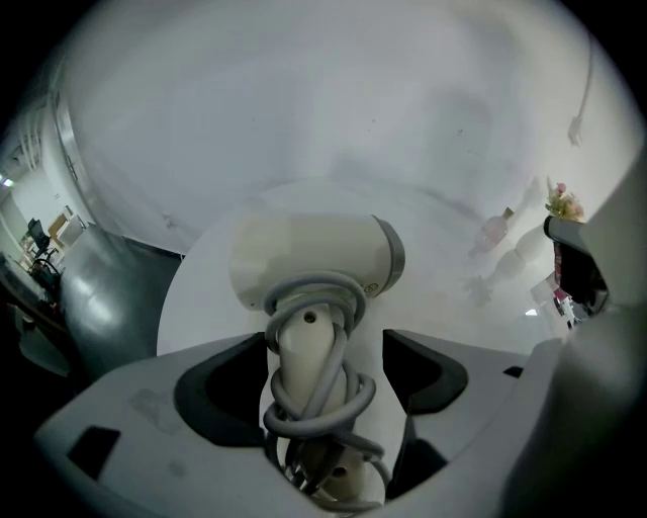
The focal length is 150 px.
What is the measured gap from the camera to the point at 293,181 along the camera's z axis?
457mm

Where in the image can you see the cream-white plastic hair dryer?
[313,265]

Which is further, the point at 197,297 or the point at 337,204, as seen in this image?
the point at 337,204

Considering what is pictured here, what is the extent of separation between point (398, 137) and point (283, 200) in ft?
1.164

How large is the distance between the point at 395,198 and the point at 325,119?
0.275 metres

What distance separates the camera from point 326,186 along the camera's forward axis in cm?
29.9

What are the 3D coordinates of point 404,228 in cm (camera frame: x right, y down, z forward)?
(14.0, -5.2, 24.9)

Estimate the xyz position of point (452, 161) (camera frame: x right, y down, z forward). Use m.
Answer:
(0.370, -0.281, 0.322)

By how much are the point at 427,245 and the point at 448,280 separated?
0.232ft

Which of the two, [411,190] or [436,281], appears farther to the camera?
[411,190]

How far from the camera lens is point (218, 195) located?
1.700ft

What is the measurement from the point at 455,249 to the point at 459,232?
10.0cm

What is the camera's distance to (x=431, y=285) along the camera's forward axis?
0.570 ft

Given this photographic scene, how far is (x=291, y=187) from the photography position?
0.904ft

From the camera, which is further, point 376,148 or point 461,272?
point 376,148

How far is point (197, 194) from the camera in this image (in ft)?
1.700

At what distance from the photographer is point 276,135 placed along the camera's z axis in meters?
0.353

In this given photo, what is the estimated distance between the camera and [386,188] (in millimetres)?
357
